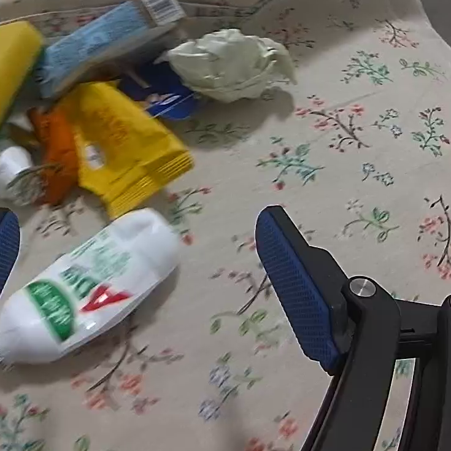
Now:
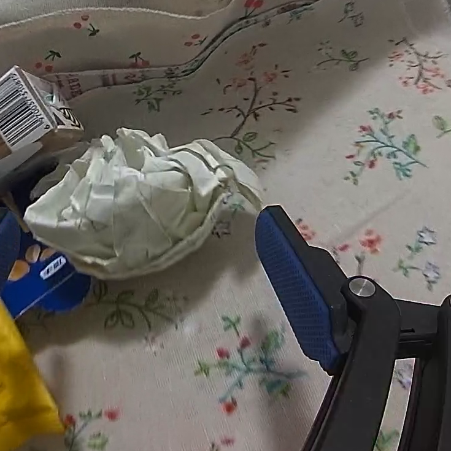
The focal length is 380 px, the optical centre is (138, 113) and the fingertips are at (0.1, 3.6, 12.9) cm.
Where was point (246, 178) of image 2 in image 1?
[285, 56]
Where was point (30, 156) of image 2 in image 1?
[166, 31]
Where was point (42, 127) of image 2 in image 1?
[178, 15]
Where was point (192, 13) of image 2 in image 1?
out of view
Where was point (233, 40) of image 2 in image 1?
[275, 2]
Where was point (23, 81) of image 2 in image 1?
out of view
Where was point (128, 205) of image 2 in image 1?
[232, 43]
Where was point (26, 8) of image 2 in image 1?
out of view
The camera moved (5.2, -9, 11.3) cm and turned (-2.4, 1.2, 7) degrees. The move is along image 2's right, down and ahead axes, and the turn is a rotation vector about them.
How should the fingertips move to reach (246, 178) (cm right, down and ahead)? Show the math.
Same point in image 1: (285, 56)
Lens distortion: large, but it has little effect on this depth
Corrected for the turn = (285, 56) rotated by (2.4, -1.2, -7) degrees = (268, 23)
Shift in y = 23 − 178 = -155 px
Pixels from centre = 23 − 113 = -90 px
Depth = (focal length × move down − pixels from centre × move ahead) ÷ shift = (380 × (-9) − (-90) × 11.3) ÷ (-155) = (-3420 − (-1017)) ÷ (-155) = -2403 ÷ (-155) = 15.5 cm
Right of the camera ≈ 4.6 cm
Down from the camera ≈ 2.8 cm
Offset = (right, down, depth) − fingertips = (4.6, 2.8, 15.5) − (0.1, 3.6, 12.9) = (4.5, -0.8, 2.6) cm
Would the fingertips close on that exact spot? no
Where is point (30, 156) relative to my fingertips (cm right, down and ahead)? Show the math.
Same point in image 1: (166, 31)
Lens distortion: small
Corrected for the turn = (166, 31) rotated by (2.4, -1.2, -7) degrees = (147, 12)
Shift in y = 12 − 156 = -144 px
Pixels from centre = 12 − 113 = -101 px
Depth = (focal length × move down − pixels from centre × move ahead) ÷ shift = (380 × (-9) − (-101) × 11.3) ÷ (-144) = (-3420 − (-1141.3)) ÷ (-144) = -2278.7 ÷ (-144) = 15.8 cm
Right of the camera = (x − centre x) × depth ÷ focal length = (30 − 138) × 15.8 ÷ 380 = -4.5 cm
Down from the camera = (y − centre y) × depth ÷ focal length = (156 − 113) × 15.8 ÷ 380 = 1.8 cm
Offset = (right, down, depth) − fingertips = (-4.5, 1.8, 15.8) − (0.1, 3.6, 12.9) = (-4.6, -1.8, 2.9) cm
Would the fingertips close on that exact spot? no
